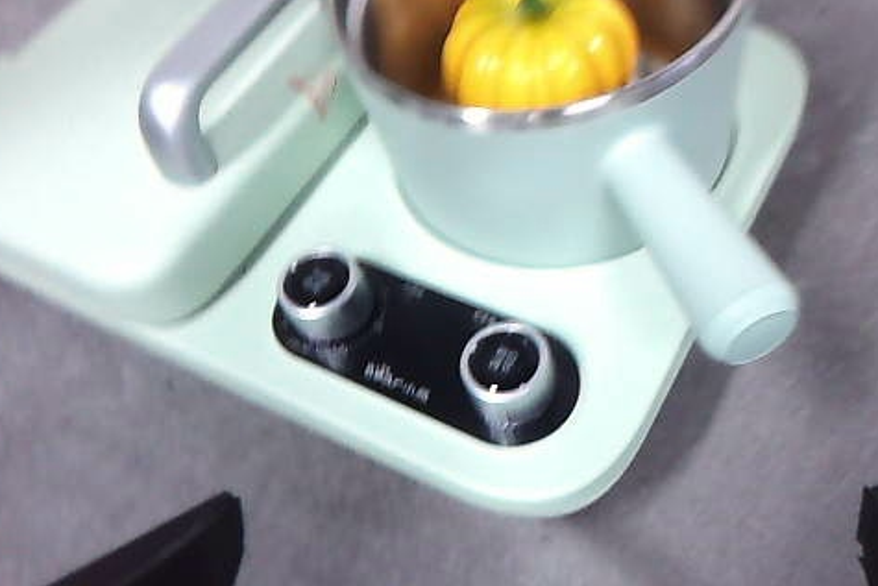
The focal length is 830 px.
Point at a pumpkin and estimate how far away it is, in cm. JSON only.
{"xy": [538, 39], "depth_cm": 33.3}
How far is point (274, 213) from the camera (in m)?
0.361
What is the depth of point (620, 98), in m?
0.267
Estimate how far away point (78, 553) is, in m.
0.358
